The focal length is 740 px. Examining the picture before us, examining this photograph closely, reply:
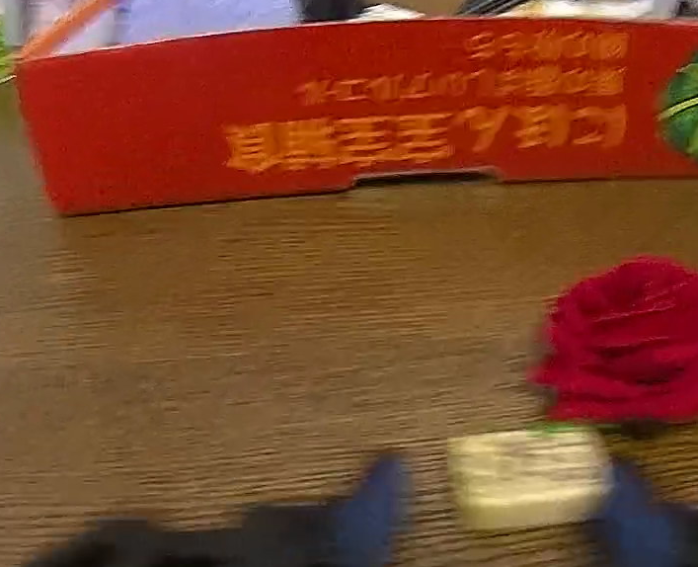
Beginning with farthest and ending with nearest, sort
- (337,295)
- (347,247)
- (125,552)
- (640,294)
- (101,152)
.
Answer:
(101,152) → (347,247) → (337,295) → (640,294) → (125,552)

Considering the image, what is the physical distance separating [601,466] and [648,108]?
0.170 meters

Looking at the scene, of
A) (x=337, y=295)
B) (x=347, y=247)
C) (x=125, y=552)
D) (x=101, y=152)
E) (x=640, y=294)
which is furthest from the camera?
(x=101, y=152)

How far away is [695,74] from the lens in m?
0.254

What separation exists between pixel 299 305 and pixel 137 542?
148mm

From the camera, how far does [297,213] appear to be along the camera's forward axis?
0.933 ft

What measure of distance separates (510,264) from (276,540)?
17.0 cm

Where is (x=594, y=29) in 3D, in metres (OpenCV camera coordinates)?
(0.087, -0.094, 0.247)

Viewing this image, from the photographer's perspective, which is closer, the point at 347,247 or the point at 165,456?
the point at 165,456

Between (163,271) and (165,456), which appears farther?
(163,271)

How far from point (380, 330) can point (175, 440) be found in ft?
0.230

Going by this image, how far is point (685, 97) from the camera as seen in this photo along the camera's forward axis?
26.1 cm

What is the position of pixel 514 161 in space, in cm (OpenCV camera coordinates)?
(6.4, -4.8, 28.2)

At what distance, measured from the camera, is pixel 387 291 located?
239mm

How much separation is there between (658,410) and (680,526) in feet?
0.220

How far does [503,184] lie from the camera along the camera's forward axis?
0.950ft

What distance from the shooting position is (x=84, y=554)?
8.9 centimetres

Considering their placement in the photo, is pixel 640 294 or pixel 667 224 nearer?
pixel 640 294

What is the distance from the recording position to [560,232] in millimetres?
258

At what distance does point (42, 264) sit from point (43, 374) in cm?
7.0

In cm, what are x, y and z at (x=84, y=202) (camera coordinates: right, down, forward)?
(-11.3, -3.4, 29.8)

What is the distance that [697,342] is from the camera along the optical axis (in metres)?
0.158

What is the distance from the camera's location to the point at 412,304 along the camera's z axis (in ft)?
0.761
